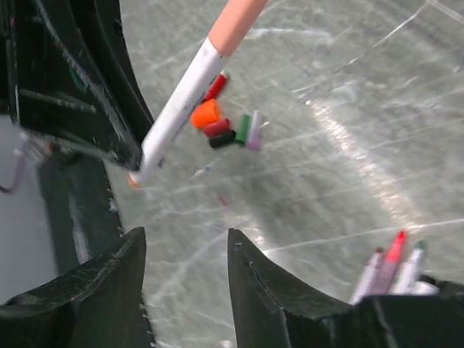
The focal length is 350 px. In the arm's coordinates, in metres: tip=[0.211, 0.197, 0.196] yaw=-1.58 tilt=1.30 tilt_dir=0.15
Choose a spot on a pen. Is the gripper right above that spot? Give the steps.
Pen: at (247, 3)
Where the gripper would land: (303, 285)
Gap right in the picture ≈ 0.048 m (measured in the arm's xy plane; from this camera angle, the point appears left of the landing spot)
Gap up in the picture ≈ 0.069 m
Picture right, in the arm's axes = (cos(yaw), sin(yaw)) = (cos(-1.58), sin(-1.58)) = (-0.009, -1.000)
Picture up, in the arm's axes = (-sin(yaw), cos(yaw)) = (1.000, -0.009)
Move = gap right · picture right + gap up · picture up = 0.048 · (-0.009, -1.000) + 0.069 · (1.000, -0.009) = (0.069, -0.049) m
Goal = tip + move = (0.211, 0.197) + (0.069, -0.049) = (0.280, 0.148) m
Length of the move = √(0.069² + (-0.049)²) = 0.085 m
Lined up (within 0.02 m)? 0.085 ≥ 0.02, so no
